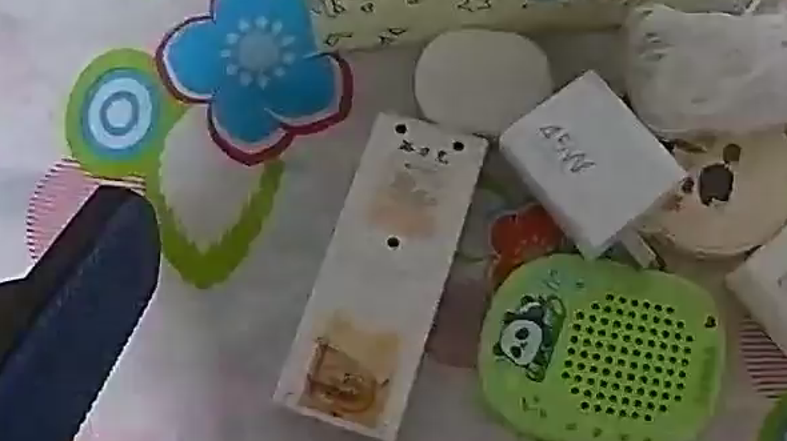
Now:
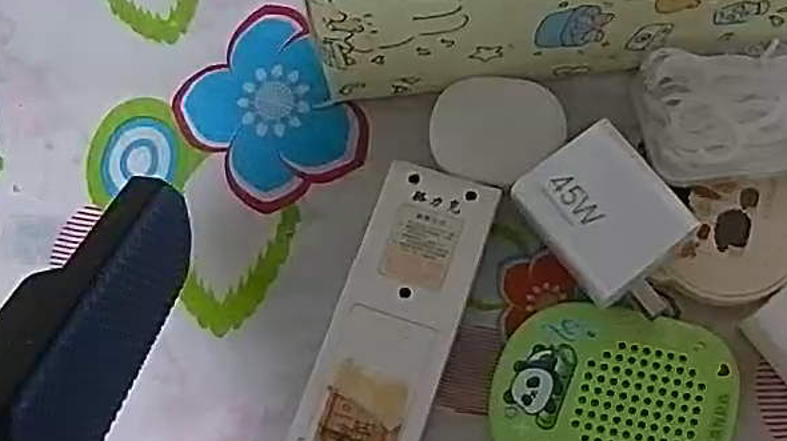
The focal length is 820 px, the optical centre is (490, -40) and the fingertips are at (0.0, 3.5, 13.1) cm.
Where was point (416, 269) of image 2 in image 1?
[405, 219]
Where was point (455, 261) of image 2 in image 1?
[444, 211]
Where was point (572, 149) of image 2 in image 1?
[560, 100]
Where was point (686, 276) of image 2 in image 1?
[671, 228]
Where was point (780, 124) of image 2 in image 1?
[763, 80]
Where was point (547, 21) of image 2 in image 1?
out of view
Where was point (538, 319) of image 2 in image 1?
[526, 270]
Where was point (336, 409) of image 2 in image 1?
[325, 362]
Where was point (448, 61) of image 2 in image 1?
[437, 11]
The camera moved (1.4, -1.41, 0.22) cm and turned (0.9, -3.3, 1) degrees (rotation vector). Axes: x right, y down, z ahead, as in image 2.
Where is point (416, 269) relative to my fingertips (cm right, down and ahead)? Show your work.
Same point in image 1: (405, 219)
Lens distortion: large, but it has little effect on this depth
Without the rotation = (405, 219) rotated by (-0.9, 3.3, -1) degrees = (457, 233)
Disparity in x = 457 - 416 = 41 px
Pixels from centre = 457 - 490 = -33 px
Depth = (focal length · move right - pixels from centre · move ahead) / disparity = (820 · 1.4 - (-33) · 0.22) / 41 = (1148 - (-7.26)) / 41 = 1155.26 / 41 = 28.2 cm
Right of the camera ≈ -2.7 cm
Down from the camera ≈ 11.3 cm
Offset = (right, down, depth) - fingertips = (-2.7, 11.3, 28.2) - (0.0, 3.5, 13.1) = (-2.7, 7.8, 15.1) cm
Would the fingertips close on that exact spot? no
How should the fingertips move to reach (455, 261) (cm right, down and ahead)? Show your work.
Same point in image 1: (444, 211)
Lens distortion: small
Without the rotation = (444, 211) rotated by (-0.9, 3.3, -1) degrees = (496, 225)
Disparity in x = 496 - 455 = 41 px
Pixels from centre = 496 - 490 = 6 px
Depth = (focal length · move right - pixels from centre · move ahead) / disparity = (820 · 1.4 - 6 · 0.22) / 41 = (1148 - 1.32) / 41 = 1146.68 / 41 = 28.0 cm
Right of the camera ≈ -1.3 cm
Down from the camera ≈ 10.8 cm
Offset = (right, down, depth) - fingertips = (-1.3, 10.8, 28.0) - (0.0, 3.5, 13.1) = (-1.3, 7.3, 14.9) cm
Would the fingertips close on that exact spot? no
